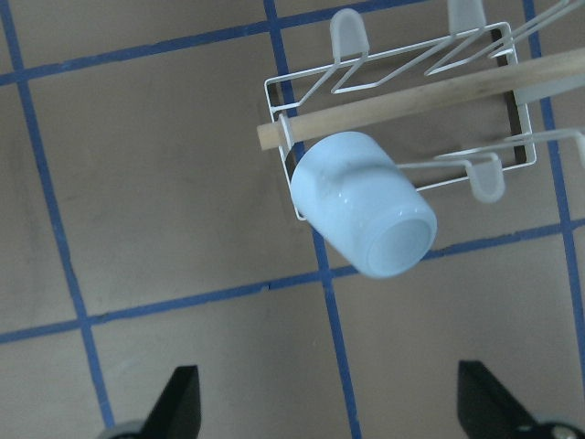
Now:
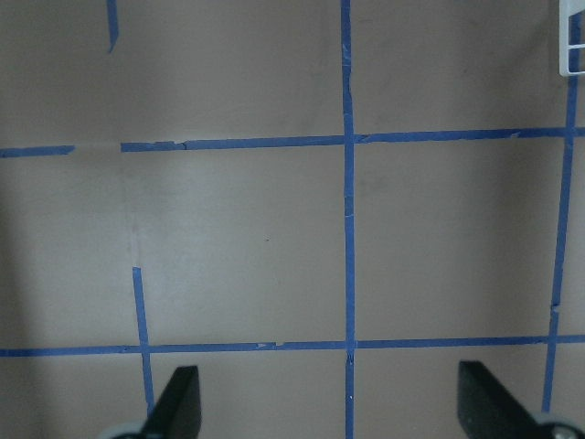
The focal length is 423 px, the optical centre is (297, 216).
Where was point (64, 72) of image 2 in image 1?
out of view
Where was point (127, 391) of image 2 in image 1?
out of view
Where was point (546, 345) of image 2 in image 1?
out of view
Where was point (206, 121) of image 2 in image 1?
out of view
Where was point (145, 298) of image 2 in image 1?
out of view
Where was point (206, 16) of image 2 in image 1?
out of view
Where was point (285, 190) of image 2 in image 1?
[27, 388]
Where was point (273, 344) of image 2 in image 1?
out of view
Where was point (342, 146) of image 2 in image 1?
[78, 331]
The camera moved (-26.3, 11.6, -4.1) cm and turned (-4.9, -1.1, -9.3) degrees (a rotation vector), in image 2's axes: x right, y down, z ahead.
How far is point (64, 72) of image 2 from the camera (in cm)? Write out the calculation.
In image 1: out of view, so can't triangulate
Depth ≈ 44.7 cm
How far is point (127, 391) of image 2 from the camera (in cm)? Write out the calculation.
In image 1: out of view, so can't triangulate
Depth ≈ 51.3 cm
